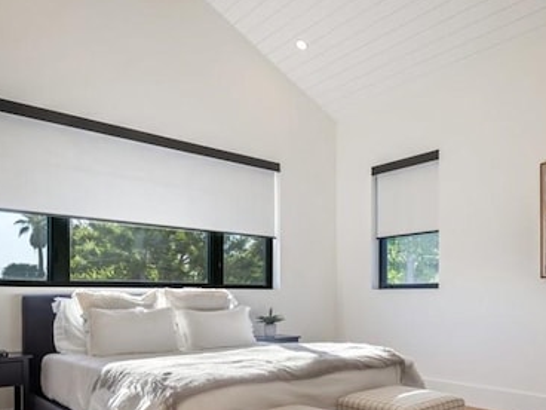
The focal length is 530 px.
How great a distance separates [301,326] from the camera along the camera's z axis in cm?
525

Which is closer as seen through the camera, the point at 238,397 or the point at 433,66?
the point at 238,397

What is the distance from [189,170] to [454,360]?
279 cm

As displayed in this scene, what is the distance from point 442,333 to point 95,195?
3.03m

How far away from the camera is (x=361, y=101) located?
540 cm

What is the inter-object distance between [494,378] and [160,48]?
3.83 metres

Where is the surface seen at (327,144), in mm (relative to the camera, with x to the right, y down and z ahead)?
(591, -635, 5736)

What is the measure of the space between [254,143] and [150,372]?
3153mm

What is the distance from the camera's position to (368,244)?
524 centimetres

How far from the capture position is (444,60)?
449cm

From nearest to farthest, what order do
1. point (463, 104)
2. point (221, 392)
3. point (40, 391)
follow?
point (221, 392) < point (40, 391) < point (463, 104)

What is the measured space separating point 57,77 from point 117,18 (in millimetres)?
737

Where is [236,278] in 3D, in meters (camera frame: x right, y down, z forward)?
(-0.33, 0.69, 5.00)

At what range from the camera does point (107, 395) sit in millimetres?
2514

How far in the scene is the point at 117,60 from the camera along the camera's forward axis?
4.39 m

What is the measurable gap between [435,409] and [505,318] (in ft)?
6.45

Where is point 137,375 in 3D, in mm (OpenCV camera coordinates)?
(-596, 754, 2364)

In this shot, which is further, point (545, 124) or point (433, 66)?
point (433, 66)

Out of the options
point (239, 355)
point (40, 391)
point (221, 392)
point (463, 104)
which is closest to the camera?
point (221, 392)

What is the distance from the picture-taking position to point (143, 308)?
370 cm

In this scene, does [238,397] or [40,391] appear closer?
[238,397]

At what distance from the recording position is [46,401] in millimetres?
3238

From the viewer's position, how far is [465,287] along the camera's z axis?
168 inches
